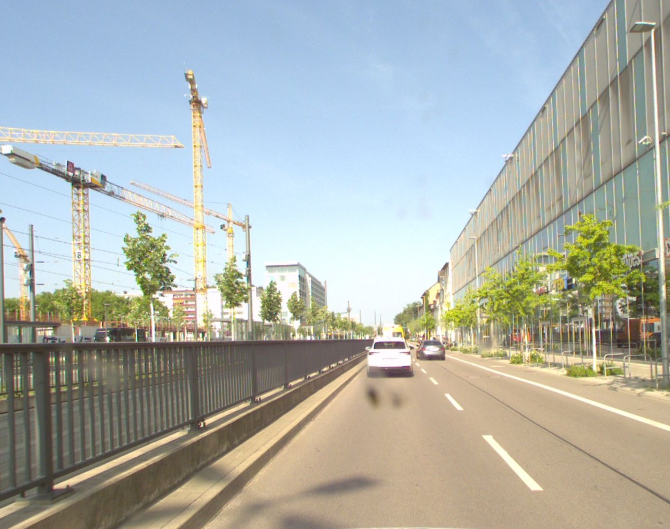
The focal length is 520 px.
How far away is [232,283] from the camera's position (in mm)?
30488

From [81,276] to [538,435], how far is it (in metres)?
86.4

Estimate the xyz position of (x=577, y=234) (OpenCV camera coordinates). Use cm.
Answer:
(954, -118, 1976)

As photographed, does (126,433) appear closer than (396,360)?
Yes

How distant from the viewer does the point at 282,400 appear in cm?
944

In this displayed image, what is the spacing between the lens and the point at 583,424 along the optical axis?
8494 millimetres

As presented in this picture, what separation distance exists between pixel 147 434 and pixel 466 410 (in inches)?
291

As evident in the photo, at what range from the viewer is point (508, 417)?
9361 millimetres

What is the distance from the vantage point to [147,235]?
21106 millimetres

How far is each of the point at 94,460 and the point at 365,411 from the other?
291 inches

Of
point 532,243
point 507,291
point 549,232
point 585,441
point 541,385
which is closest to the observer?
point 585,441

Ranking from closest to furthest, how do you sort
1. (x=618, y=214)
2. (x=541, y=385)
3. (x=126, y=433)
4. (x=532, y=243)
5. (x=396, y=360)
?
1. (x=126, y=433)
2. (x=541, y=385)
3. (x=396, y=360)
4. (x=618, y=214)
5. (x=532, y=243)

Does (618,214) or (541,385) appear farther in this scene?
(618,214)

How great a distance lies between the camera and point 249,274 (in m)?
35.7

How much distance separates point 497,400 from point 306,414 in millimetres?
5290

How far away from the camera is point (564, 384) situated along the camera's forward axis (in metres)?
15.4

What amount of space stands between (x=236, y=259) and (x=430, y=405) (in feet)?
70.4

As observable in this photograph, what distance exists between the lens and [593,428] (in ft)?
26.5

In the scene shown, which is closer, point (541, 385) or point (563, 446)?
point (563, 446)

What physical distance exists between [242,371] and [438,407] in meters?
5.05

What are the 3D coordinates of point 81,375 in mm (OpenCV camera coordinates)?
(-1846, 825, 3972)

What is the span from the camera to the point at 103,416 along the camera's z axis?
4.15m

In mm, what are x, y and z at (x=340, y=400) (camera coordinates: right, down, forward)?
(172, 3363, 12660)
